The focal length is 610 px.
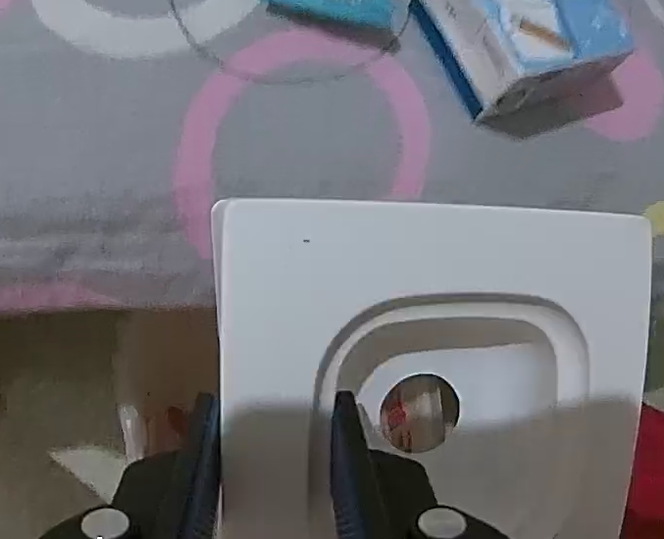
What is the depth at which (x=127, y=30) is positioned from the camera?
0.207 metres

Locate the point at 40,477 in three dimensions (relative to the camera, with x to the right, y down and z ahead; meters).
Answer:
(-0.295, 0.217, 0.541)

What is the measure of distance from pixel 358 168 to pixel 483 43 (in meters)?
0.070

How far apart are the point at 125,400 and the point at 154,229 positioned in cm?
22.8

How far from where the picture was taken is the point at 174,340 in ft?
1.513

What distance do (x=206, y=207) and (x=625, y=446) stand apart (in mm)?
155

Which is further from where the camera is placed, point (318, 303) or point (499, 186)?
point (499, 186)

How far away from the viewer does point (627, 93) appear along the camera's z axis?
0.285 m

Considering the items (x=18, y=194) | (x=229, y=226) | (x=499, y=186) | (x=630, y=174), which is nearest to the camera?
(x=229, y=226)

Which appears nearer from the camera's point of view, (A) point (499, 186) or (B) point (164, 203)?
(B) point (164, 203)

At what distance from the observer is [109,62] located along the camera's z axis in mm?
202

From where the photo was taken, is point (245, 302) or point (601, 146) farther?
point (601, 146)

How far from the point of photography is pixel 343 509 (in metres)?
0.095

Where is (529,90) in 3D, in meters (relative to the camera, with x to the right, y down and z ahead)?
(0.082, -0.072, 0.229)

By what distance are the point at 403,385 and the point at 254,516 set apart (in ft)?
0.150

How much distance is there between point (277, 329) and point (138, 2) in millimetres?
171

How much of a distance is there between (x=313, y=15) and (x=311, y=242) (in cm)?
16.1

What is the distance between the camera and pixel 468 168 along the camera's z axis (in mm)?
242

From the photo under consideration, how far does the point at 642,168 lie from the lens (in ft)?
0.908

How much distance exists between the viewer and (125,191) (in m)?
0.199

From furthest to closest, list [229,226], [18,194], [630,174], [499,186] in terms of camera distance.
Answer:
[630,174], [499,186], [18,194], [229,226]

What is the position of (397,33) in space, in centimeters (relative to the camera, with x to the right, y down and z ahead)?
(3.0, -10.1, 24.4)

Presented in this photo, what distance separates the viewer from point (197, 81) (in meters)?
0.212
